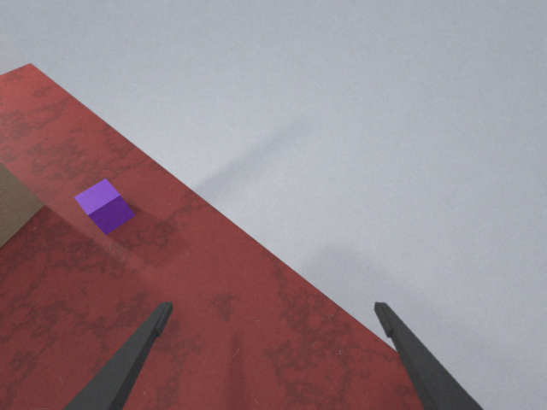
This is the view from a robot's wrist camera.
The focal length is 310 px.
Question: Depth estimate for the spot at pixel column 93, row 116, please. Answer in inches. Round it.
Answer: 16 in

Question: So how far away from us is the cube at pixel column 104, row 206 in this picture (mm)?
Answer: 257 mm

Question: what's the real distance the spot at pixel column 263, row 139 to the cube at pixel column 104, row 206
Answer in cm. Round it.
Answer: 113 cm

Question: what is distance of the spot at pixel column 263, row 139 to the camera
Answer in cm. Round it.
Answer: 134 cm

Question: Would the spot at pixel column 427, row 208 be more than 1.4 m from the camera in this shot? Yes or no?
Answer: no

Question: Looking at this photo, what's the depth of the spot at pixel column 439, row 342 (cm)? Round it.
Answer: 78 cm

